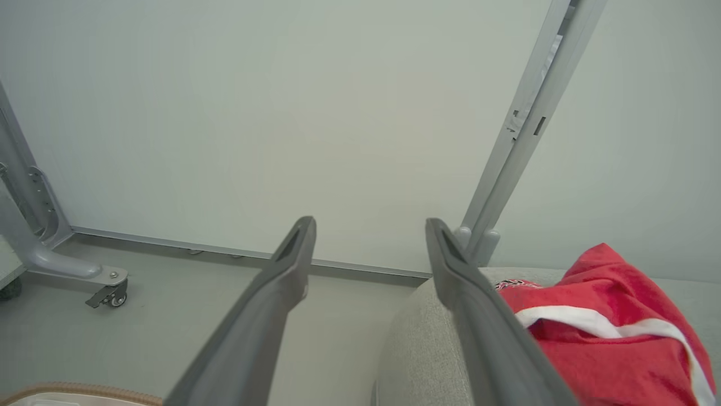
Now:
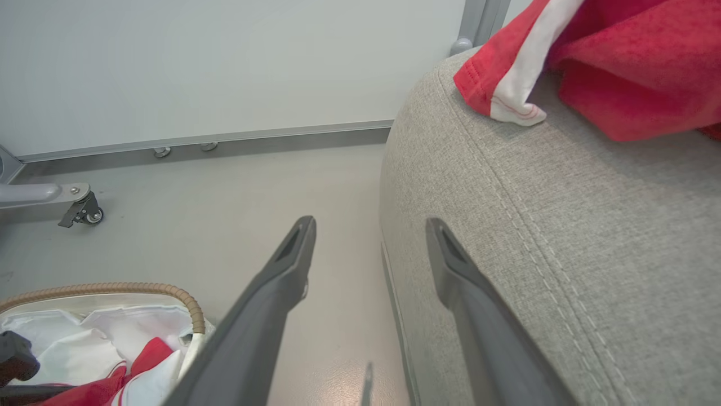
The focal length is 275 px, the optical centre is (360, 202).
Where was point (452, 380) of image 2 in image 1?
out of view
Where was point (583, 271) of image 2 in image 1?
out of view
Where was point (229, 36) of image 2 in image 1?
[290, 190]
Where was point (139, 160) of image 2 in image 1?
[173, 252]
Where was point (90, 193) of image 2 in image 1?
[125, 280]
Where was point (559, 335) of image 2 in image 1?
out of view
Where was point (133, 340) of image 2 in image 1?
out of view
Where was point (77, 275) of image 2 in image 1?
[83, 357]
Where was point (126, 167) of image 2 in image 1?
[159, 256]
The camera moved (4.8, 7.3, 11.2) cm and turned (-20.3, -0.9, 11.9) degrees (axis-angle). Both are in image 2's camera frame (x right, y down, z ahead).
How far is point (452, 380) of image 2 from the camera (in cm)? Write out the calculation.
In image 1: out of view, so can't triangulate
Depth by eye ≈ 16.2 cm
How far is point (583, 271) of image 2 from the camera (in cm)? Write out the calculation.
In image 1: out of view, so can't triangulate
Depth by eye ≈ 11.6 cm
